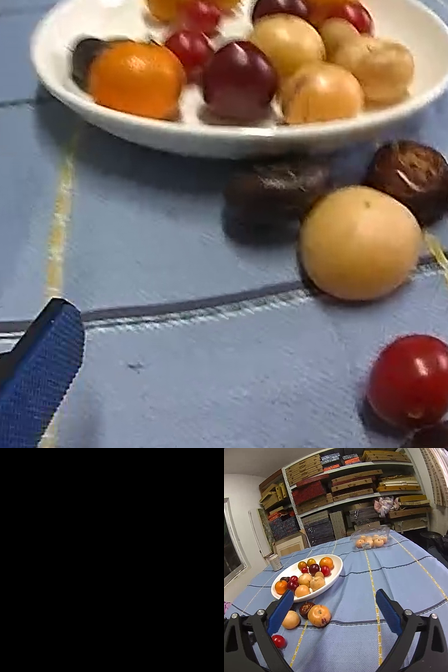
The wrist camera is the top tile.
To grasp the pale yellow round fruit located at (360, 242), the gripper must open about 4.6 cm.
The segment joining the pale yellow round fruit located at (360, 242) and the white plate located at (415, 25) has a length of 21.5 cm.
